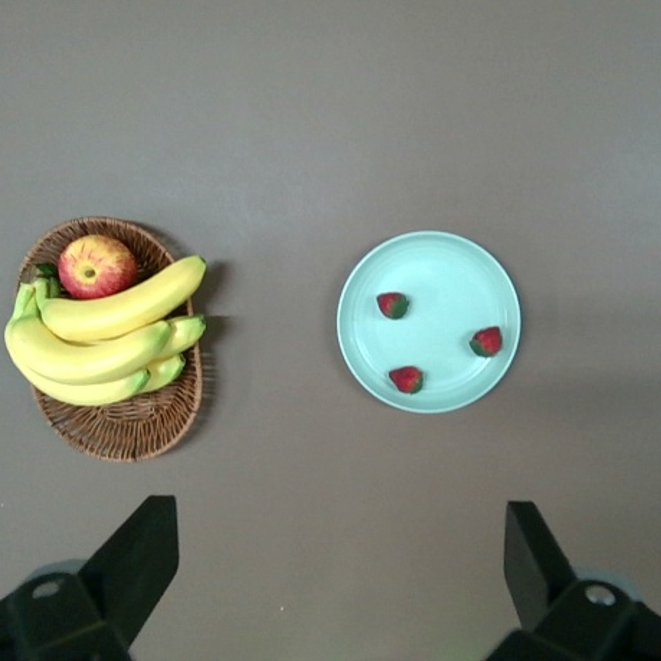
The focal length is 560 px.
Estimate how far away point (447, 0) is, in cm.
58.1
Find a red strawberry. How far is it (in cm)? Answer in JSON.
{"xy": [409, 379], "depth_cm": 61.3}
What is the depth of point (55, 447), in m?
0.677
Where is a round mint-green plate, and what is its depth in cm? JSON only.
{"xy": [461, 293], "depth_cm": 61.9}
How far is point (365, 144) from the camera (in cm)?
60.7
